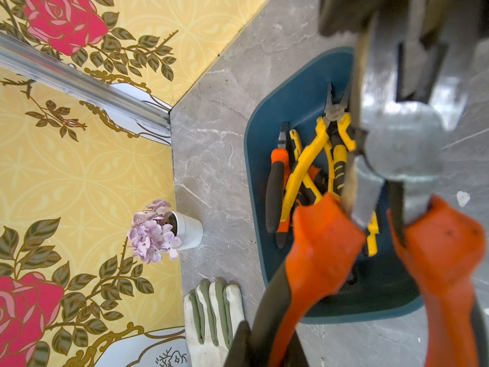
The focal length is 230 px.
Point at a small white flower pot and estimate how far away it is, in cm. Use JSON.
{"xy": [189, 227], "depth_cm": 41.2}
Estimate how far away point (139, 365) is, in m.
0.42
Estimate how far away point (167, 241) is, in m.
0.37
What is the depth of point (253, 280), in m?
0.34
